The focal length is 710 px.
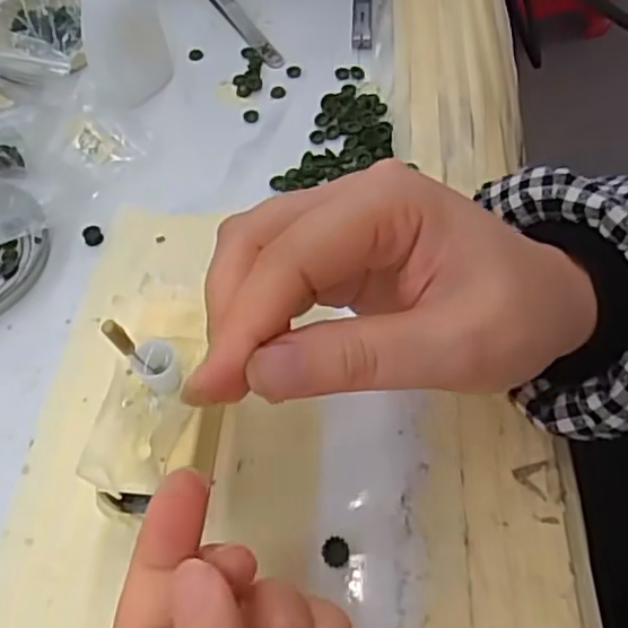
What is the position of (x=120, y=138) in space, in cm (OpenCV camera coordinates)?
(-9.9, -9.0, 35.3)

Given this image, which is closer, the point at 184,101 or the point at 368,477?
the point at 368,477

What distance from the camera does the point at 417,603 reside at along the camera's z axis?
24.4 cm

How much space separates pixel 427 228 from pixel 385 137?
0.160m

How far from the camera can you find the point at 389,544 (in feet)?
0.833

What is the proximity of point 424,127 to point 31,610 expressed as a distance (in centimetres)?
26.1

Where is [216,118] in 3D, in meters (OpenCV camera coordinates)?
(-0.053, -0.106, 0.371)

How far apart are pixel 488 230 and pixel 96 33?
246 millimetres

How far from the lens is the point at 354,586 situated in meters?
0.247

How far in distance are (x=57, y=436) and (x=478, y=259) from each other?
6.92 inches

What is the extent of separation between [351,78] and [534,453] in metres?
0.218

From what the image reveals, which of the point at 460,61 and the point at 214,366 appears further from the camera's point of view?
the point at 460,61

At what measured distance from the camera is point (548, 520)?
254 millimetres

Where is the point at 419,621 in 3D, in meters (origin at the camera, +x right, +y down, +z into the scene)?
(0.033, 0.096, 0.241)

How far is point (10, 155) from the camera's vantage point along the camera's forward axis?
1.142 feet

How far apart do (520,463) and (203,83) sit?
0.855ft

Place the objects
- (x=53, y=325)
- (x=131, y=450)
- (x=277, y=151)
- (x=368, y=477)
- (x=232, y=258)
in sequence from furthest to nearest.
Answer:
1. (x=277, y=151)
2. (x=53, y=325)
3. (x=368, y=477)
4. (x=131, y=450)
5. (x=232, y=258)

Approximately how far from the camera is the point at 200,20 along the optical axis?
1.321 feet

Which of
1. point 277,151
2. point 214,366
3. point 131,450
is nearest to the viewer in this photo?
point 214,366

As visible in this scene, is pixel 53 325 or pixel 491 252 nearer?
pixel 491 252

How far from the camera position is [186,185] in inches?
13.35

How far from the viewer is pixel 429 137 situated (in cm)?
34.4

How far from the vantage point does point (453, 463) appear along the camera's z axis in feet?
0.868
